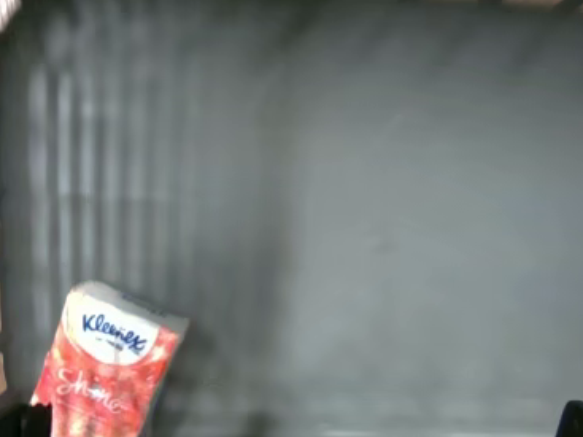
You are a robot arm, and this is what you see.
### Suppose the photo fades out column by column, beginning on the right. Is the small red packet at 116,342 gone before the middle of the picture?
No

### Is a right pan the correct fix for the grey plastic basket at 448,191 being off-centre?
Yes

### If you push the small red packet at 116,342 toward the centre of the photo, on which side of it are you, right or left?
Left

